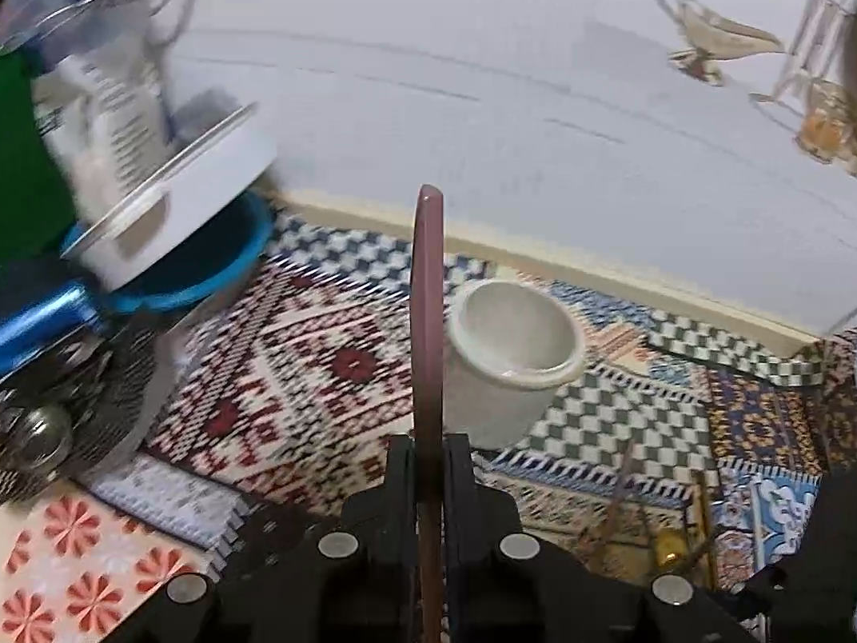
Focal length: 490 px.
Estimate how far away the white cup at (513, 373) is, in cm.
34.3
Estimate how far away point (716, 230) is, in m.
0.413
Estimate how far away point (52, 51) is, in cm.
18.6
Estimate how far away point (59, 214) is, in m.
0.284
